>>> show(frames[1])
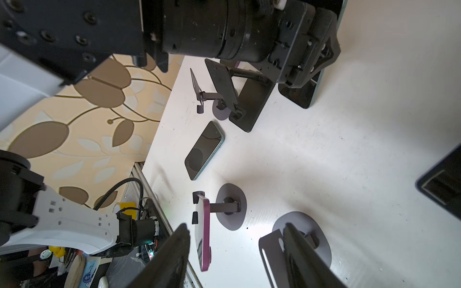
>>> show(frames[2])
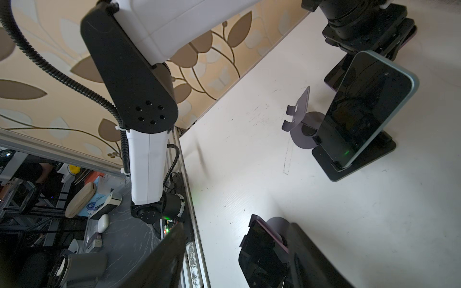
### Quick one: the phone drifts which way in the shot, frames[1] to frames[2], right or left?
right

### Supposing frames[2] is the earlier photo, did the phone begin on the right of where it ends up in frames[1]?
yes

